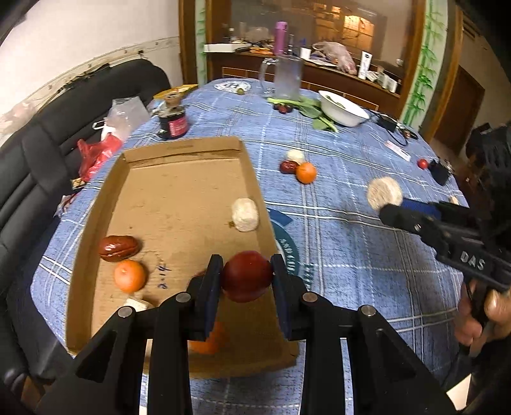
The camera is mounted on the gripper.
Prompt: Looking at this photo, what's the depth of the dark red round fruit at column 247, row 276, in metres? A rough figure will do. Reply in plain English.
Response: In camera coordinates, the dark red round fruit at column 247, row 276 has a depth of 0.10 meters.

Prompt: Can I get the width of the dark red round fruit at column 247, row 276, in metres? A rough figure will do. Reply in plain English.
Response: The span of the dark red round fruit at column 247, row 276 from edge to edge is 0.03 meters.

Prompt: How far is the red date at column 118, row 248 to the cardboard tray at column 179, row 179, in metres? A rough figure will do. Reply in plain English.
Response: In the real scene, the red date at column 118, row 248 and the cardboard tray at column 179, row 179 are separated by 0.14 meters, point to point.

